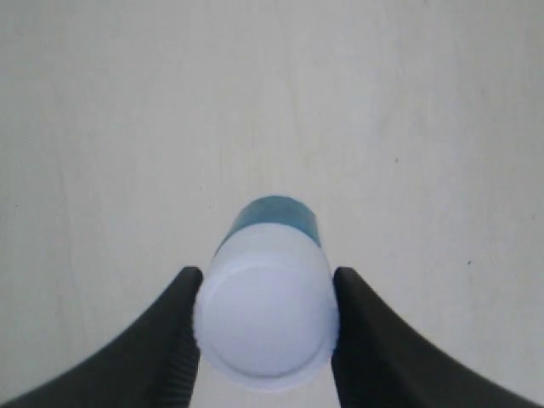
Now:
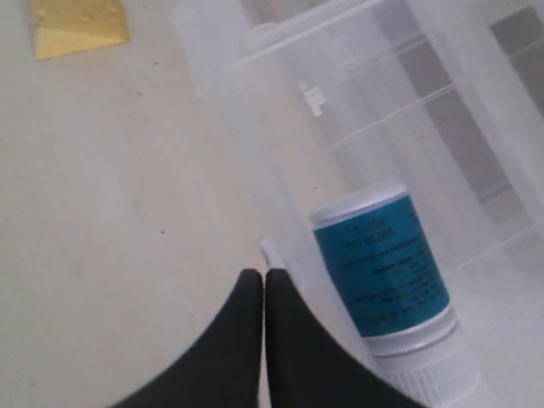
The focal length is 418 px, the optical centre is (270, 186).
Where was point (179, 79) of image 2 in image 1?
[476, 14]
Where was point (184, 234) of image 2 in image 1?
[422, 170]
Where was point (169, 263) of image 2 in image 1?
[399, 192]
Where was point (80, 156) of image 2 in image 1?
[356, 52]
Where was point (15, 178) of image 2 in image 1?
[291, 48]
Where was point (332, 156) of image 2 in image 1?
out of view
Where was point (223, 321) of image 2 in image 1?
on the gripper
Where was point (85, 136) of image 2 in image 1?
[367, 34]
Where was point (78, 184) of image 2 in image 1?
[344, 79]
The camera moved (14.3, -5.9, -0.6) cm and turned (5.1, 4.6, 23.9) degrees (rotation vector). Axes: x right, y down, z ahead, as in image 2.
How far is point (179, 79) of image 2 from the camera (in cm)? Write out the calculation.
Match in image 1: (476, 14)
Lens distortion: small
Without the rotation = (476, 14) rotated by (-5.1, -4.6, -23.9) degrees = (357, 2)
Shift in x = 357 − 179 = 178 px
Pixels from centre = 357 − 270 = 87 px
Depth = (focal length × move right − pixels from centre × move ahead) / shift = (418 × 14.3 − 87 × (-0.6)) / 178 = (5977.4 − (-52.2)) / 178 = 6029.6 / 178 = 33.9 cm
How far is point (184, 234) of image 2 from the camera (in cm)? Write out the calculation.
Match in image 1: (422, 170)
Lens distortion: small
Without the rotation = (422, 170) rotated by (-5.1, -4.6, -23.9) degrees = (374, 154)
Shift in x = 374 − 184 = 190 px
Pixels from centre = 374 − 270 = 104 px
Depth = (focal length × move right − pixels from centre × move ahead) / shift = (418 × 14.3 − 104 × (-0.6)) / 190 = (5977.4 − (-62.4)) / 190 = 6039.8 / 190 = 31.8 cm
